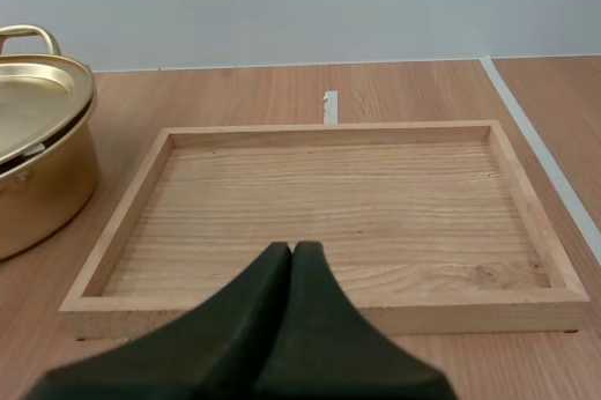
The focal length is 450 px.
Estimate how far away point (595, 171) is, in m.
0.324
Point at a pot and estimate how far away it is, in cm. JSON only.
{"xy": [35, 164], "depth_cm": 25.0}
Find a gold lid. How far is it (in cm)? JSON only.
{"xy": [27, 95], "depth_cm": 29.5}
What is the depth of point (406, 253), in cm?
25.8
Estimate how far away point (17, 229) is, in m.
0.265
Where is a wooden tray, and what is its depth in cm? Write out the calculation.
Pixel: (425, 213)
Opposite edges: (101, 235), (551, 225)
Size in the image = √((551 - 101)² + (235 - 225)²) = 450 px
Physical size ≈ 26.0 cm
Depth = focal length · physical size / size in the image = 450 · 26.0 / 450 = 26.0 cm
